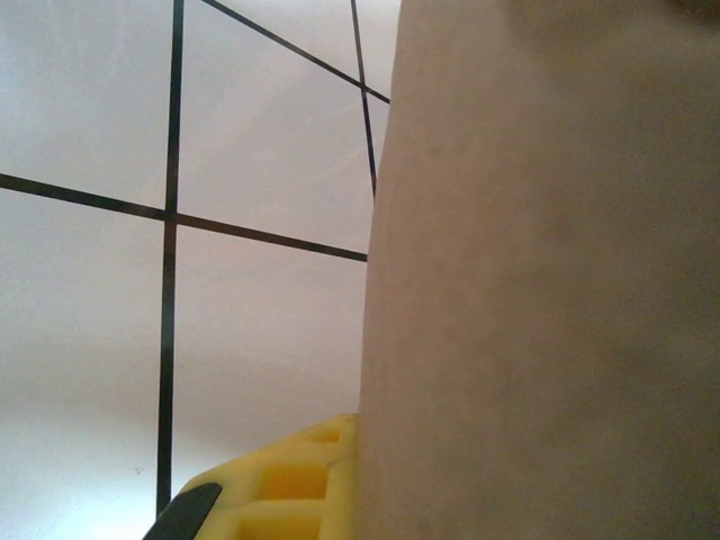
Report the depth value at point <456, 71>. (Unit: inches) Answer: 2.4 inches.
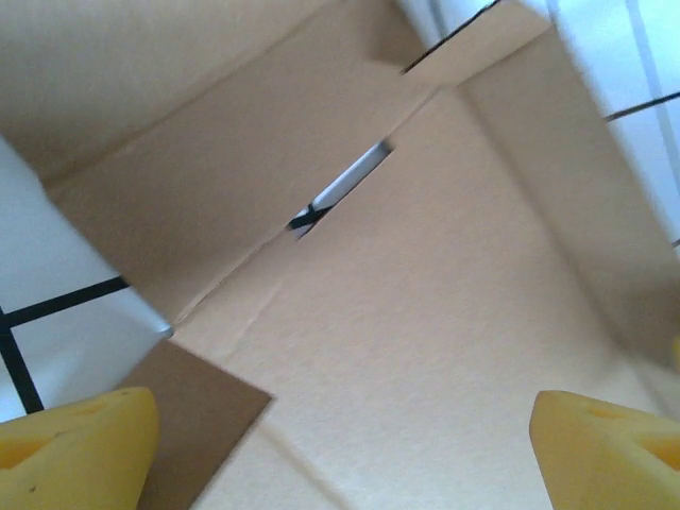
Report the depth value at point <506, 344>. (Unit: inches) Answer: 7.9 inches.
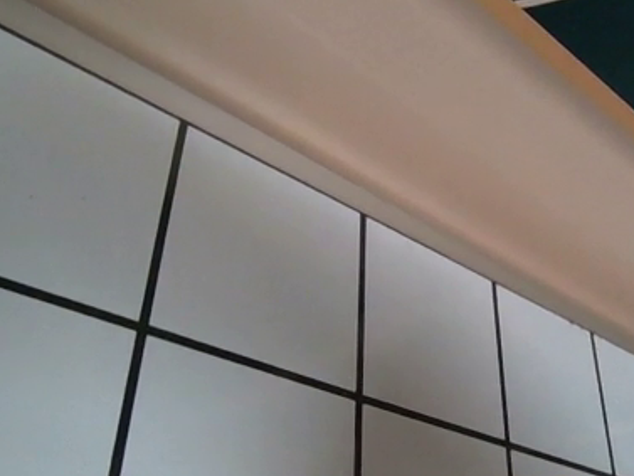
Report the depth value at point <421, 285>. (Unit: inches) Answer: 13.5 inches.
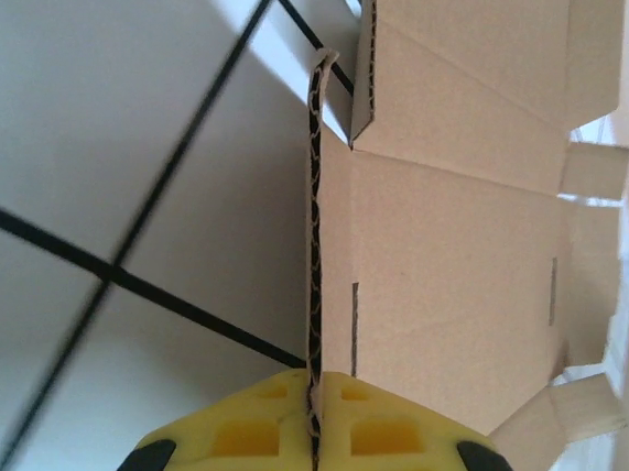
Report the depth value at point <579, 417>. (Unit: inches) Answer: 13.6 inches.
